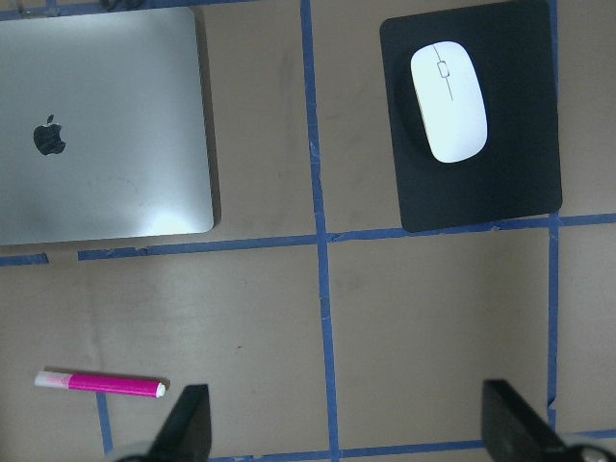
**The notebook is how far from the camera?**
About 43.3 centimeters.

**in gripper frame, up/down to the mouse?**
Up by 15.4 centimeters.

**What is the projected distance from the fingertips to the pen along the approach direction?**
About 29.7 centimeters.

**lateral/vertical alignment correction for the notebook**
Left by 22.0 centimeters, up by 13.4 centimeters.

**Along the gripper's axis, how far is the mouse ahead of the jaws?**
About 26.7 centimeters.

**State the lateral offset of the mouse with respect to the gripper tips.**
Right by 11.5 centimeters.

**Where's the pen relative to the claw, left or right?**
Left.

